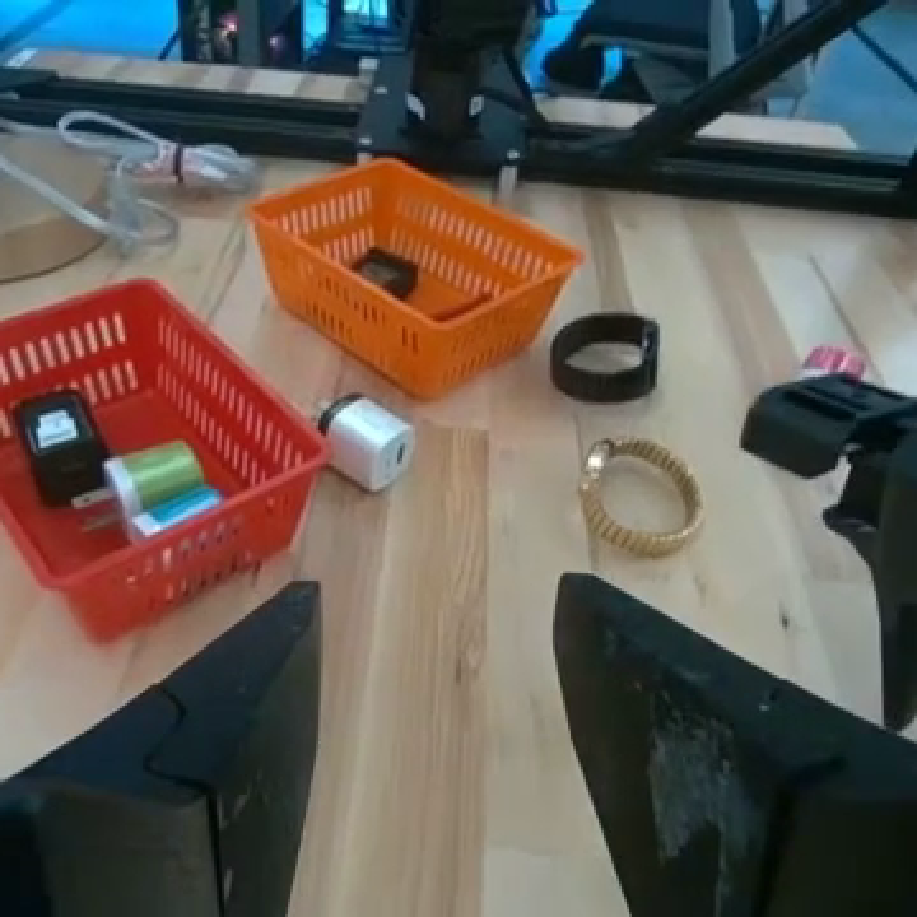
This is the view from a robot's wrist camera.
side offset from the jaws to the red basket at column 115, row 345 = Left by 13 centimetres.
approach-axis distance from the fingertips to the red basket at column 115, row 345 = 29 centimetres.
